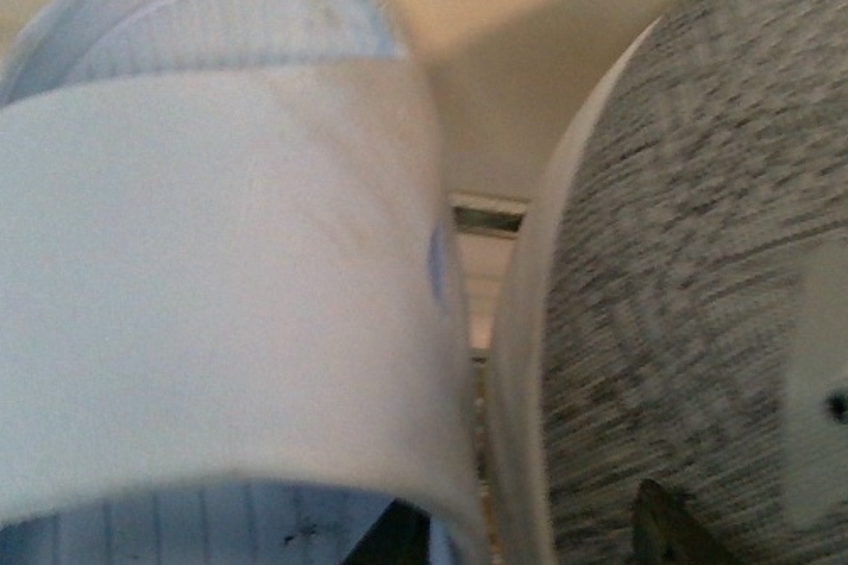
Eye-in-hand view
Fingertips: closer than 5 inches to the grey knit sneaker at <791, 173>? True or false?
true
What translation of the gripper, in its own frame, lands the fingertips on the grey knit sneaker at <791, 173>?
right 1.6 inches / up 1.6 inches / forward 1.1 inches
